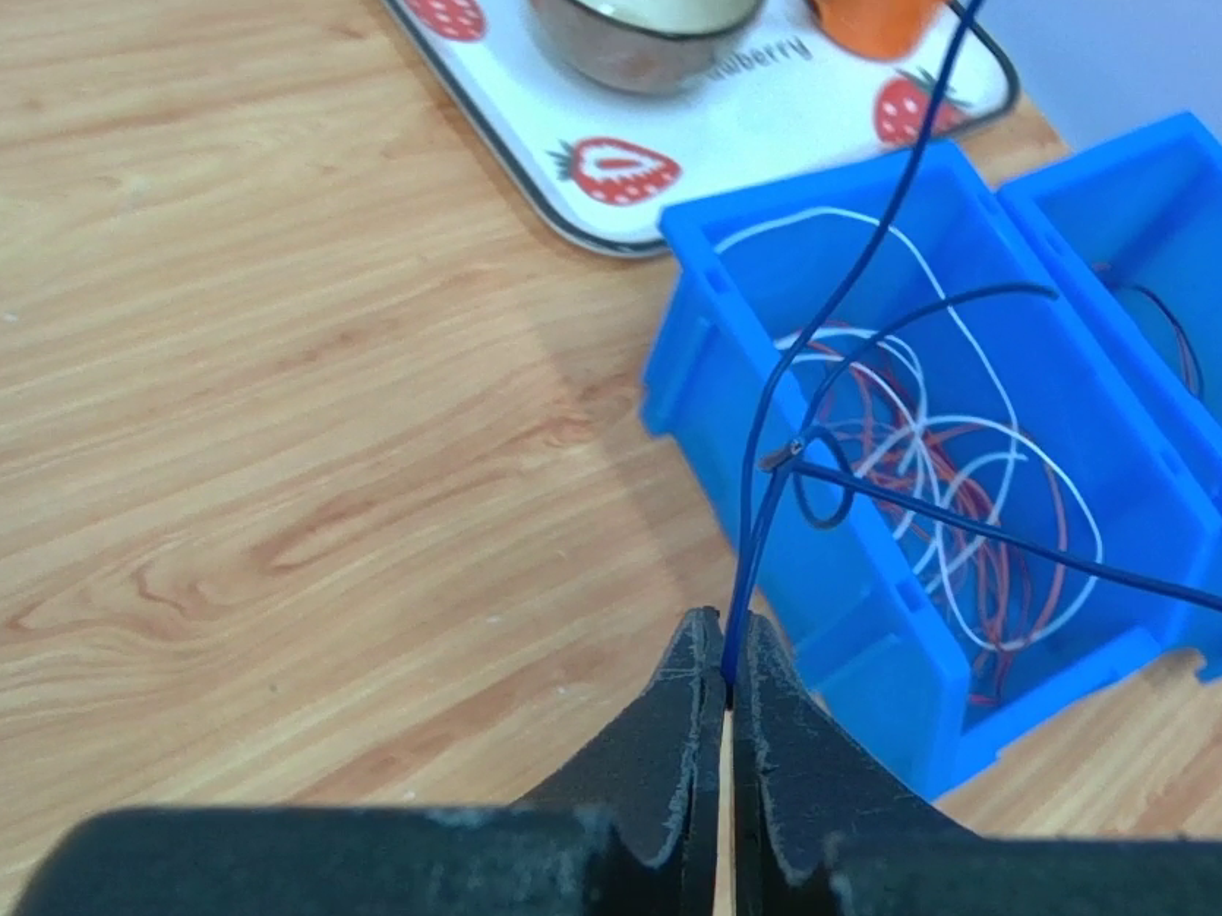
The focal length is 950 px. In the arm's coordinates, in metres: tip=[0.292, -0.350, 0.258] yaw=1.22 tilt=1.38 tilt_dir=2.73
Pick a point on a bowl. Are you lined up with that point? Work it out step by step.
Bowl: at (644, 35)
Where the gripper would land if lowered vertically: (548, 867)
Error right in the image ~ -0.001 m
Error up in the image ~ 0.369 m
Image right, in the arm's axes = (cos(yaw), sin(yaw)) = (cos(1.22), sin(1.22)) = (0.344, 0.939)
Image up, in the arm's axes = (-sin(yaw), cos(yaw)) = (-0.939, 0.344)
Move = error right * image right + error up * image up = -0.001 * (0.344, 0.939) + 0.369 * (-0.939, 0.344) = (-0.347, 0.126) m
Target = tip + move = (0.292, -0.350) + (-0.347, 0.126) = (-0.055, -0.224) m
Length of the move = sqrt((-0.347)**2 + 0.126**2) = 0.369 m
Lined up (within 0.02 m)? 0.369 >= 0.02, so no
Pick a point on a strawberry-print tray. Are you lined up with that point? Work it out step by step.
Strawberry-print tray: at (612, 152)
Where the gripper would land if lowered vertically: (548, 867)
Error right in the image ~ -0.004 m
Error up in the image ~ 0.357 m
Image right, in the arm's axes = (cos(yaw), sin(yaw)) = (cos(1.22), sin(1.22)) = (0.344, 0.939)
Image up, in the arm's axes = (-sin(yaw), cos(yaw)) = (-0.939, 0.344)
Move = error right * image right + error up * image up = -0.004 * (0.344, 0.939) + 0.357 * (-0.939, 0.344) = (-0.337, 0.119) m
Target = tip + move = (0.292, -0.350) + (-0.337, 0.119) = (-0.045, -0.231) m
Length of the move = sqrt((-0.337)**2 + 0.119**2) = 0.357 m
Lined up (within 0.02 m)? 0.357 >= 0.02, so no
